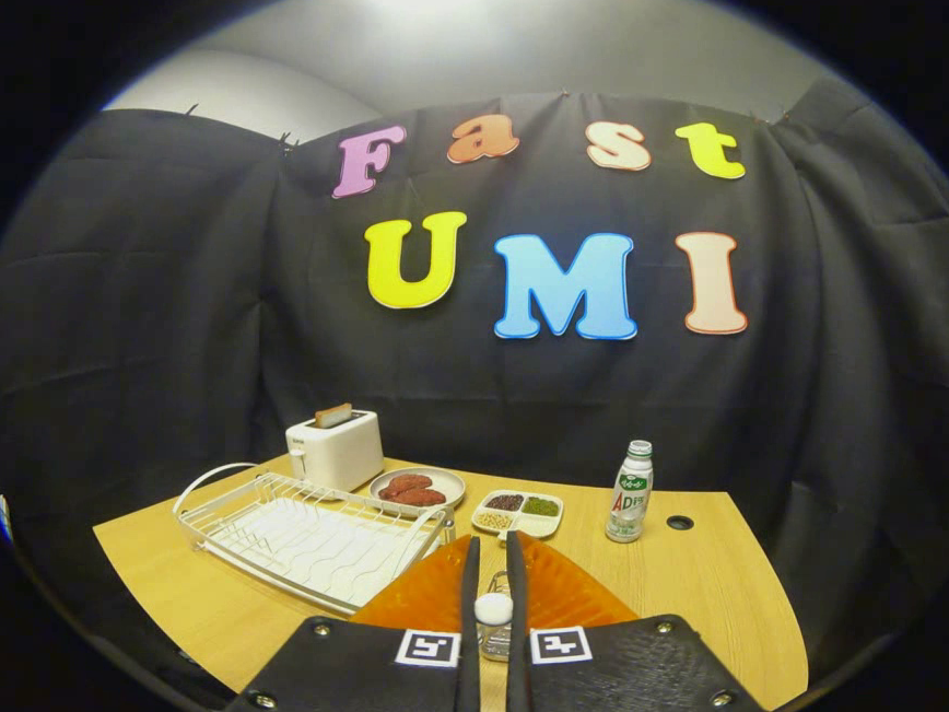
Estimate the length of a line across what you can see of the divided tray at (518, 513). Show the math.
Actual size ≈ 16.3 cm
Edge pixels: (472, 514), (562, 514)
Apparent size = 562 − 472 = 90 px
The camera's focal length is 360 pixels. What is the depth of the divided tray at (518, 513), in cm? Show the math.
Distance = focal length × actual size / apparent size = 360 × 16.3 / 90 = 65.2 cm
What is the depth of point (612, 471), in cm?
85.0
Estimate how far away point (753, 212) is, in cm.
63.1
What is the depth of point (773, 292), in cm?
65.4
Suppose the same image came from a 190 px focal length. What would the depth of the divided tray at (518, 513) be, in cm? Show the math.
Distance = focal length × actual size / apparent size = 190 × 16.3 / 90 = 34.4 cm
